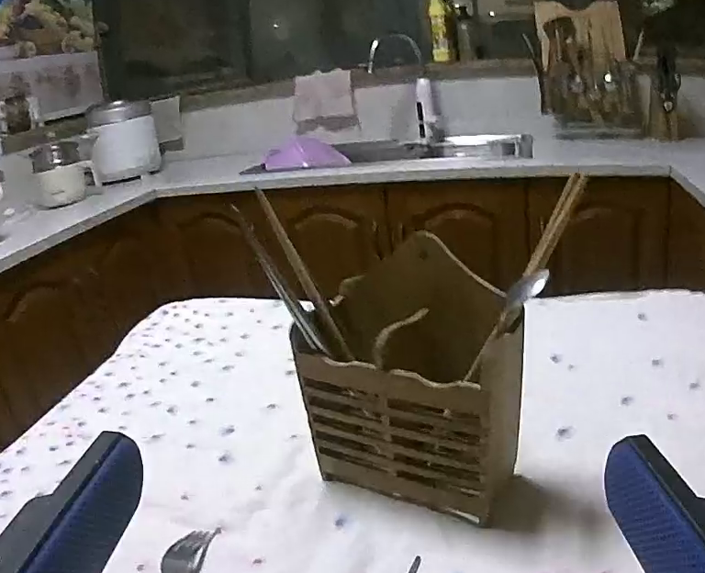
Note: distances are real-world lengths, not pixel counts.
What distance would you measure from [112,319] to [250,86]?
1.021 m

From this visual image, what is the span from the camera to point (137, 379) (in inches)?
23.86

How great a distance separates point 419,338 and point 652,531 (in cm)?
29.9

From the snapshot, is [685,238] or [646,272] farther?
[646,272]

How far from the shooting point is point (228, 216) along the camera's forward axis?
155.4 centimetres

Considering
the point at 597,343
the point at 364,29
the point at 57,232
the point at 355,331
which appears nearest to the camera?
the point at 355,331

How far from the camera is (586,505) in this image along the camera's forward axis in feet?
1.163

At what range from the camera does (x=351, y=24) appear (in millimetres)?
1940

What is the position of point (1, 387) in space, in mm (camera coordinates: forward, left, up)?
(1072, 783, -229)

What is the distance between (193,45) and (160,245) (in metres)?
1.015

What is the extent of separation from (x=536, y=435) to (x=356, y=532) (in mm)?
172

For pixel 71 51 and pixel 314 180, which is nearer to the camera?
pixel 314 180

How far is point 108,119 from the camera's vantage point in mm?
1731

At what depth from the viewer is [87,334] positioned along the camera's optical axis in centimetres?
135.0

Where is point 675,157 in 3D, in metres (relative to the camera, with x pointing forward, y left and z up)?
(1.207, -0.794, 0.315)

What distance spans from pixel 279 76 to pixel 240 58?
0.637ft

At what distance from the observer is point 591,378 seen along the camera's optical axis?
50.3cm

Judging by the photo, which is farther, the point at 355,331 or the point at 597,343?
the point at 597,343

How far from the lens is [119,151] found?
5.711ft

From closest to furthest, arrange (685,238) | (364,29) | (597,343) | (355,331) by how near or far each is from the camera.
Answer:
(355,331) → (597,343) → (685,238) → (364,29)

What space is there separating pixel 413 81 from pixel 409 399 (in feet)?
5.298

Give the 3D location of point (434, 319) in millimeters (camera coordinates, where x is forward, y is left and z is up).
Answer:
(392, -57, -23)

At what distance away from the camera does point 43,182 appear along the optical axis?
1.497 metres
